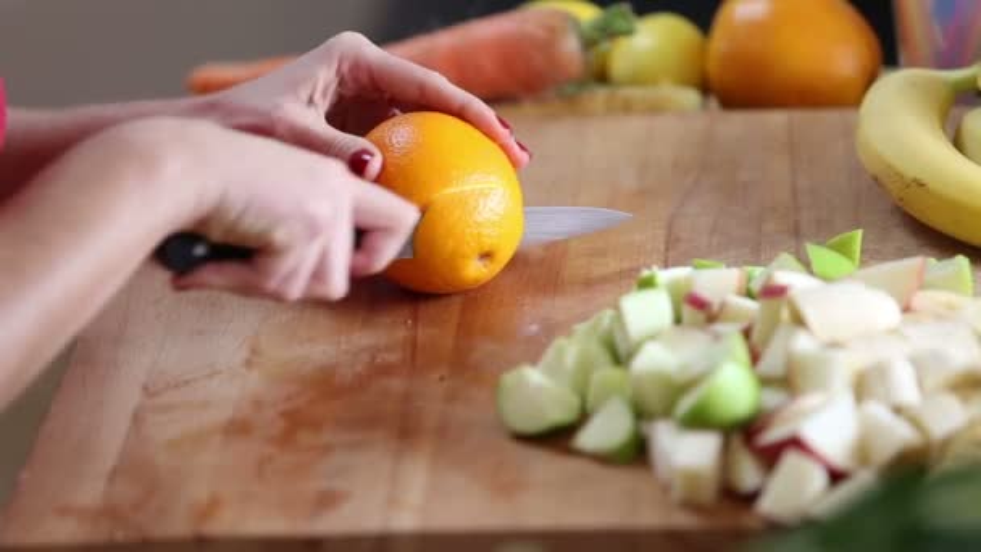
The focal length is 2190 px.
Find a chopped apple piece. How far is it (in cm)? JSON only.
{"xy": [846, 310], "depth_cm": 85.0}
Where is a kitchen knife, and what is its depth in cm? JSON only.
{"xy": [534, 233], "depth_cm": 101.2}
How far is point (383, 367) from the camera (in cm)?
92.2
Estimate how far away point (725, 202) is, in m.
1.067
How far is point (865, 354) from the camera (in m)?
0.838
